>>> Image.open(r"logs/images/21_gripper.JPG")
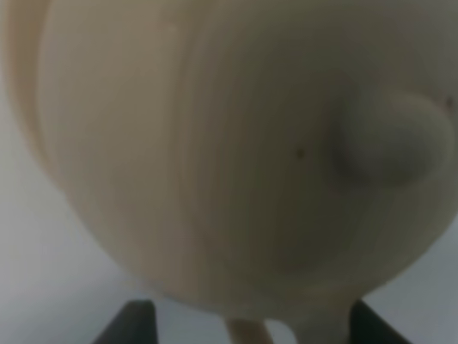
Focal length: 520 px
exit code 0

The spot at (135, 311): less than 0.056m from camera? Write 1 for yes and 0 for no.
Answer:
0
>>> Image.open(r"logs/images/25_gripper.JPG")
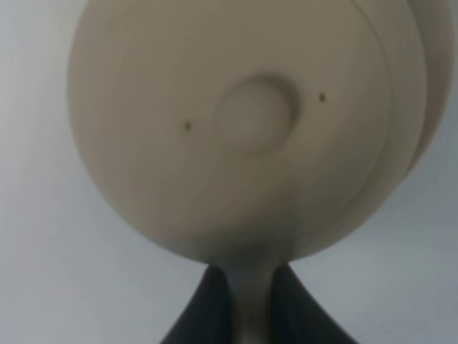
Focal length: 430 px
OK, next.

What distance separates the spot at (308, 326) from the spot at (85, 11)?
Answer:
0.123m.
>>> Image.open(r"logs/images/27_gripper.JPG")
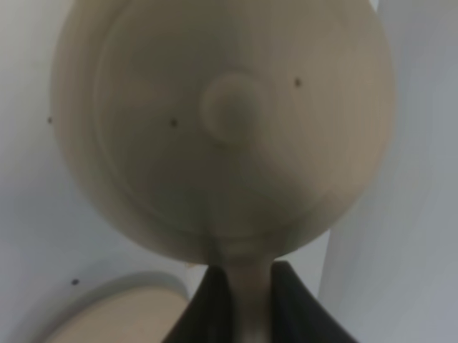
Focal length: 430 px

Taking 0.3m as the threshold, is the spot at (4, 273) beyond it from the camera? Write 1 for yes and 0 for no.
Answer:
0
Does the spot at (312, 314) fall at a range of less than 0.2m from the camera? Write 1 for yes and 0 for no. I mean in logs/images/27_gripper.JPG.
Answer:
1
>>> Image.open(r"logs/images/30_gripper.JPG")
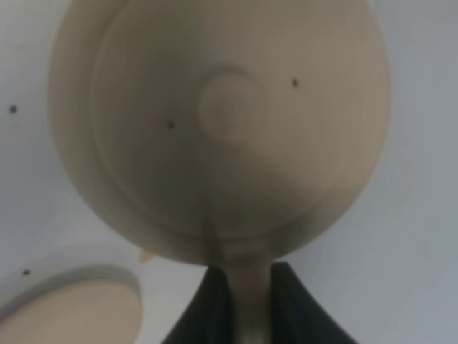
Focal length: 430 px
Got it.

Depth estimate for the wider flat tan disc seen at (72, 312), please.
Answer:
0.250m.
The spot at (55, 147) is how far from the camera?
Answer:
0.193m.
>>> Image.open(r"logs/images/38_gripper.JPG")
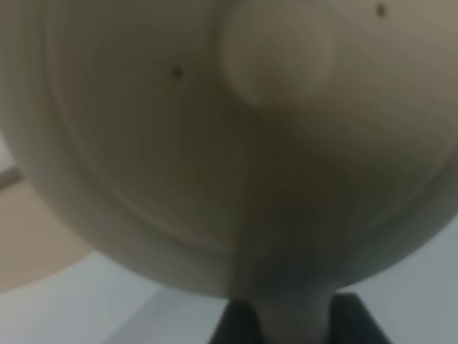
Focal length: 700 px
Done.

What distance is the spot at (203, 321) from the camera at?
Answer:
0.625m.
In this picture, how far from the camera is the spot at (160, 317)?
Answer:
0.650m.
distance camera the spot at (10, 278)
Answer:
0.390m.
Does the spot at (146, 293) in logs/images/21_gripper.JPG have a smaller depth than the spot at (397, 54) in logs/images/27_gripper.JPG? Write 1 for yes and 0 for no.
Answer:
1
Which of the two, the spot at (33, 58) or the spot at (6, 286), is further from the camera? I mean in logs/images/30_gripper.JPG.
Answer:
The spot at (6, 286).
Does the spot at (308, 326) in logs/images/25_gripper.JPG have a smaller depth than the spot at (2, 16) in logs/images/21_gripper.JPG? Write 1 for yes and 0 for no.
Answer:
1
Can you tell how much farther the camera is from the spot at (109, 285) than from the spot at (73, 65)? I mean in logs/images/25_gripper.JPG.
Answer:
0.034m.
